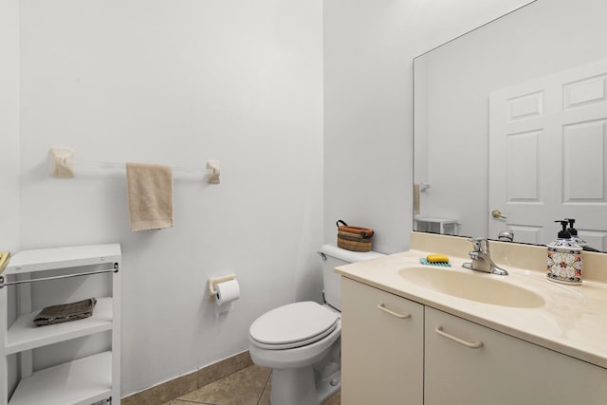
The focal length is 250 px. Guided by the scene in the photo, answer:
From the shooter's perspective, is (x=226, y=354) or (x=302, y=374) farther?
(x=226, y=354)

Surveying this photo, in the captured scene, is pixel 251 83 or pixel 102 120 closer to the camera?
pixel 102 120

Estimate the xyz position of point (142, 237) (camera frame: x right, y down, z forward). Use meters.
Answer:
(-0.79, 0.17, 1.21)

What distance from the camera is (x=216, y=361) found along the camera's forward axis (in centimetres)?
144

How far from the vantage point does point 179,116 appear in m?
1.30

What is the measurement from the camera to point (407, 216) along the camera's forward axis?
1326 millimetres

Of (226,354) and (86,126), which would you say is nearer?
(86,126)

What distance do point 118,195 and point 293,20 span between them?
5.12 feet

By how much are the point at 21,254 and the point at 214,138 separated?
3.03 feet

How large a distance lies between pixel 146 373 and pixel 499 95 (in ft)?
6.71

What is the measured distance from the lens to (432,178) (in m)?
1.22

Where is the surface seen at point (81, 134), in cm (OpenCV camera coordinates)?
(-96, -30, 107)

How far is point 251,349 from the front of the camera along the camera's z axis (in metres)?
1.11

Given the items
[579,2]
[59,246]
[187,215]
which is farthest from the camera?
[187,215]

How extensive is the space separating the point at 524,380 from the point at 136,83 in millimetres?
1715

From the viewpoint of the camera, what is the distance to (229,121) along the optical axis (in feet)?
4.78

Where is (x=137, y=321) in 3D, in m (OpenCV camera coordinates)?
(-0.81, 0.58, 1.21)

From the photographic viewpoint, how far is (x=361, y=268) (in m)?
0.95

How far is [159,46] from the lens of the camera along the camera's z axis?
1.25 meters

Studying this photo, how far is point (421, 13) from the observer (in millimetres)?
1253

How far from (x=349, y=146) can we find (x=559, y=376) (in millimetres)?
1392

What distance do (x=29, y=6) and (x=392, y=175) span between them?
1754 millimetres

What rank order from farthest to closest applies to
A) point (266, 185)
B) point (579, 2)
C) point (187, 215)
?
point (266, 185) → point (187, 215) → point (579, 2)
